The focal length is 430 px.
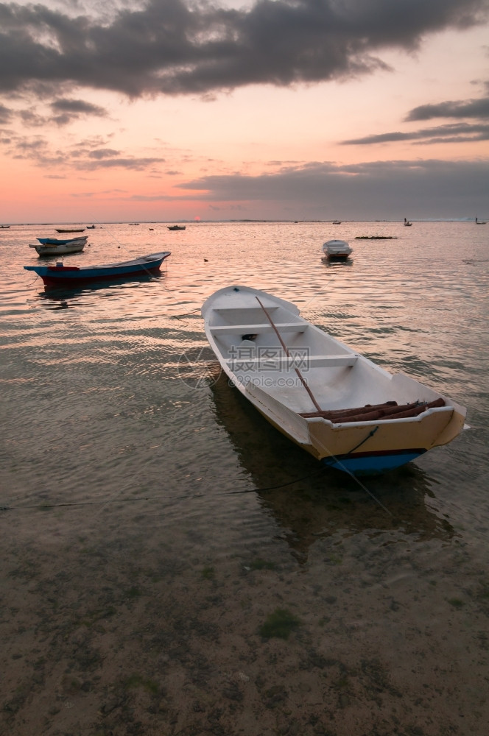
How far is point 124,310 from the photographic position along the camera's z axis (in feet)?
58.2

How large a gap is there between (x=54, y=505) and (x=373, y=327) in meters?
11.6

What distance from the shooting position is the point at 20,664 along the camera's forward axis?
11.0ft

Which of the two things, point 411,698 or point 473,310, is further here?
point 473,310

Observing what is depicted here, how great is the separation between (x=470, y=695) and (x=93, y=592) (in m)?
3.21

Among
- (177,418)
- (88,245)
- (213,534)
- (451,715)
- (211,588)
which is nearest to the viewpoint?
(451,715)

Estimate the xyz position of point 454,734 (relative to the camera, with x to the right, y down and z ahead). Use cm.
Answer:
(141, 246, 287)

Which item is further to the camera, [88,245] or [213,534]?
[88,245]

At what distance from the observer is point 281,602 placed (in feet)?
12.8

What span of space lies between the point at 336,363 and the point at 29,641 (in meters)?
5.83

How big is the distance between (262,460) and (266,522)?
57.7 inches

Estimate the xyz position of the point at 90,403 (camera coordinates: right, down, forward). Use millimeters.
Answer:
(-2997, 694, 8297)

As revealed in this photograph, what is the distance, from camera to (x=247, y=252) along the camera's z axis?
181ft

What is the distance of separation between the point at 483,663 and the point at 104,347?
11.1 metres

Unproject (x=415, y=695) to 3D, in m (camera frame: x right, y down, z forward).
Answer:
(1.25, 2.39, 3.11)

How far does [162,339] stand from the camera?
13.2m

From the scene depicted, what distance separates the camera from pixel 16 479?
5.83 metres

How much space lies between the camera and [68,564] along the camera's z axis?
172 inches

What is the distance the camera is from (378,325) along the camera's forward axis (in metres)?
14.6

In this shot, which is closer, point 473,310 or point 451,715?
point 451,715

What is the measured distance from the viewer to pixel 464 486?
562cm

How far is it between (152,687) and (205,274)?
29.6 m

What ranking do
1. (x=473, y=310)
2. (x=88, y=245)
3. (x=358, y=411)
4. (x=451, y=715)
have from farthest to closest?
(x=88, y=245) > (x=473, y=310) > (x=358, y=411) > (x=451, y=715)
